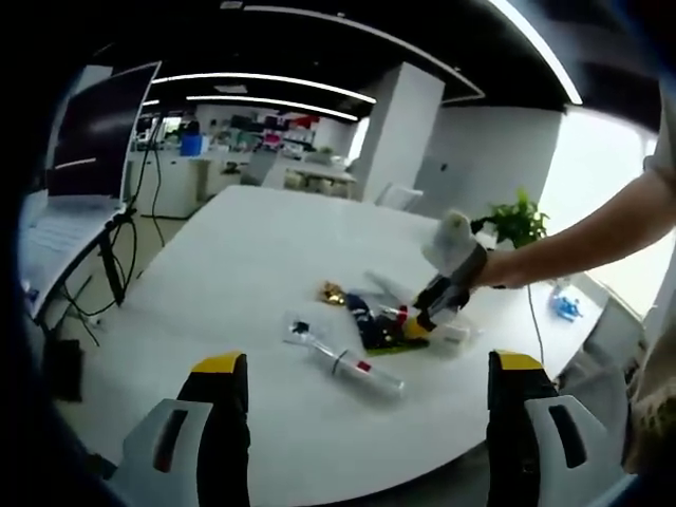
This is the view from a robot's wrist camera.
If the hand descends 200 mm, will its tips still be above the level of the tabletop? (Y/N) N.
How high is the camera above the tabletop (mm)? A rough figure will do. 237 mm.
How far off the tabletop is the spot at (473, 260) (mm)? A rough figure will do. 167 mm.
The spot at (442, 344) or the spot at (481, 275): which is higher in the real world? The spot at (481, 275).
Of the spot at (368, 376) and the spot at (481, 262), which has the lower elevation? The spot at (368, 376).
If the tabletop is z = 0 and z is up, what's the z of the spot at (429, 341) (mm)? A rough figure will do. 0 mm.
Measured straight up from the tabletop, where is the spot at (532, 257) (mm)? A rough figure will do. 203 mm.
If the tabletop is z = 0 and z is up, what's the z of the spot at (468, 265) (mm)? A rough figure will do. 158 mm.
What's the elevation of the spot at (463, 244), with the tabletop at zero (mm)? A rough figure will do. 182 mm.
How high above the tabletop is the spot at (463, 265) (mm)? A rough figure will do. 156 mm.
